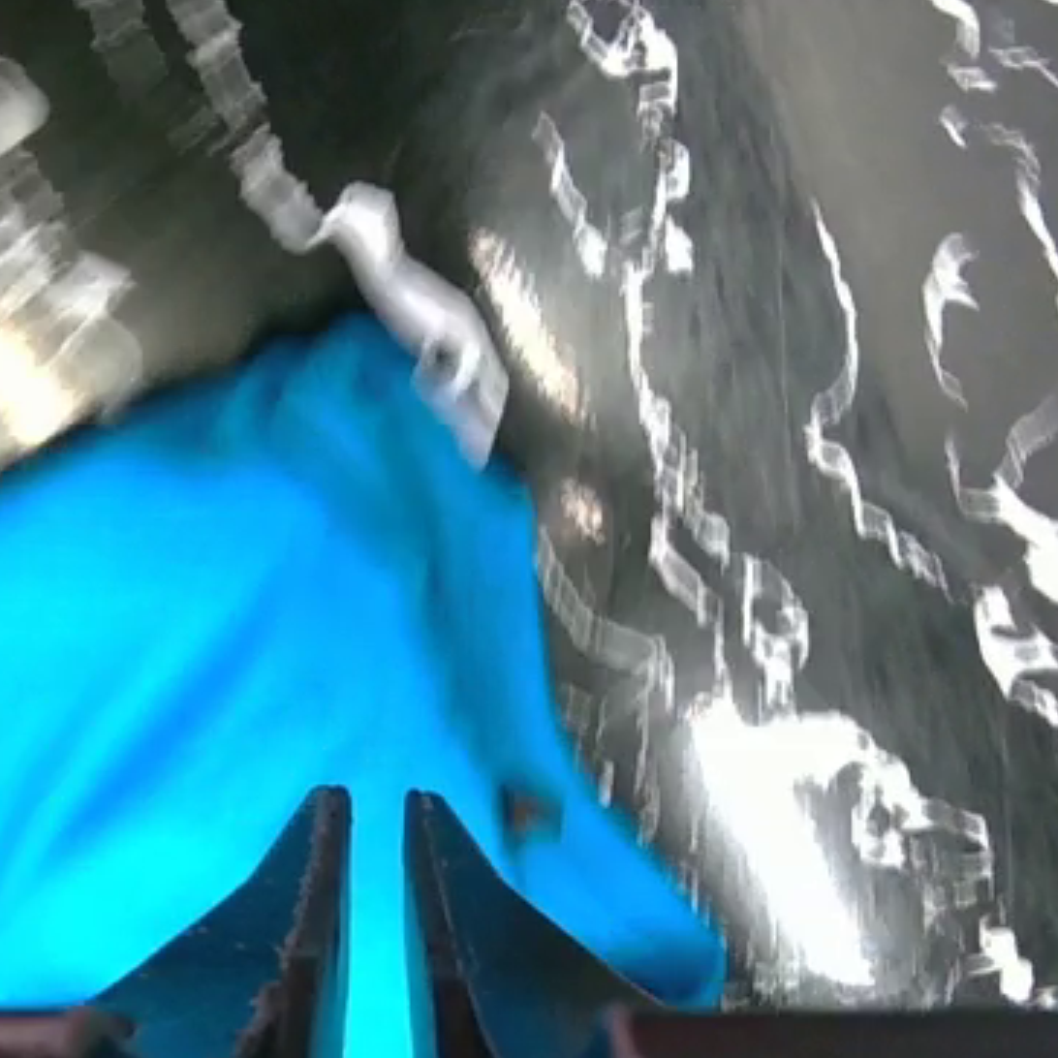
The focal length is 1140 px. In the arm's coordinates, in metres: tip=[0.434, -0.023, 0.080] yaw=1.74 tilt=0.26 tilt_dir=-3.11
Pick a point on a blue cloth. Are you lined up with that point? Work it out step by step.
Blue cloth: at (263, 597)
Spot straight below the gripper: (360, 537)
Gap right in the picture ≈ -0.018 m
Gap up in the picture ≈ -0.013 m
Picture right, in the arm's axes = (cos(yaw), sin(yaw)) = (cos(1.74), sin(1.74)) = (-0.168, 0.986)
Picture up, in the arm's axes = (-sin(yaw), cos(yaw)) = (-0.986, -0.168)
Move = gap right × picture right + gap up × picture up = -0.018 × (-0.168, 0.986) + (-0.013) × (-0.986, -0.168) = (0.016, -0.016) m
Target = tip + move = (0.434, -0.023) + (0.016, -0.016) = (0.450, -0.039) m
Distance to move = √(0.016² + (-0.016)²) = 0.023 m
Lined up (within 0.02 m)? 0.023 ≥ 0.02, so no
